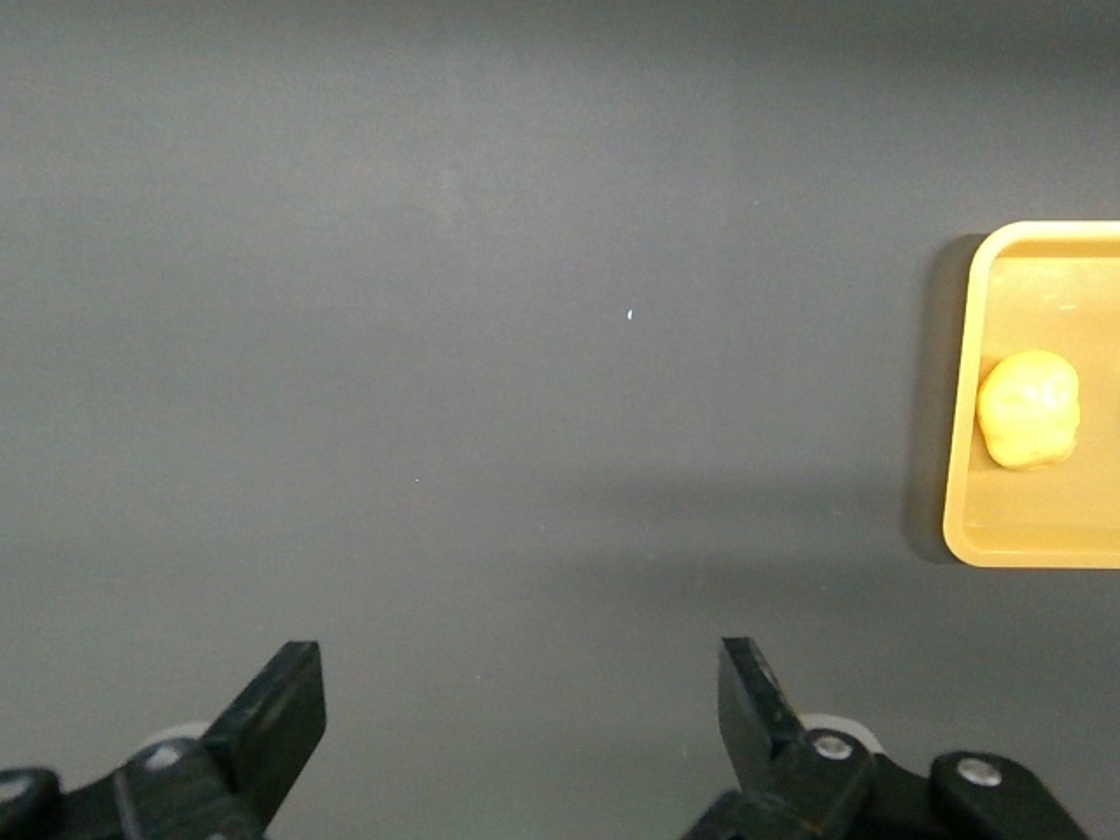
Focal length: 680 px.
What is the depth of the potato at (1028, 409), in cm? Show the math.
Physical size: about 8.5 cm
Edges: (1025, 350), (1031, 466)
Size in pixels = sqrt((1031 - 1025)^2 + (466 - 350)^2) = 116 px
Depth = focal length * physical size / size in pixels = 680 * 8.5 / 116 = 49.8 cm
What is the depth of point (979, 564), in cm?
53.3
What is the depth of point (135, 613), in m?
0.591
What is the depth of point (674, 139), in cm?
50.9
